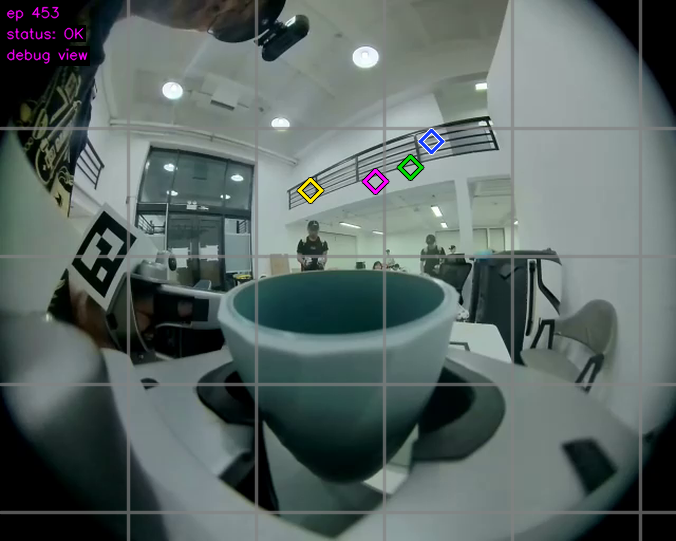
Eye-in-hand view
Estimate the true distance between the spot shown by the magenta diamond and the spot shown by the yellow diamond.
It's about 2.58 meters.
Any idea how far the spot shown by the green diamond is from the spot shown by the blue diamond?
roughly 0.76 meters
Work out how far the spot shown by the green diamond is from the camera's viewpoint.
It's roughly 2.75 meters from the lens.
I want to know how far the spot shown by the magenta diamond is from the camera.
About 3.31 meters.
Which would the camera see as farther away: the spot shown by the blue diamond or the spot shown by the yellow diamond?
It's the spot shown by the yellow diamond.
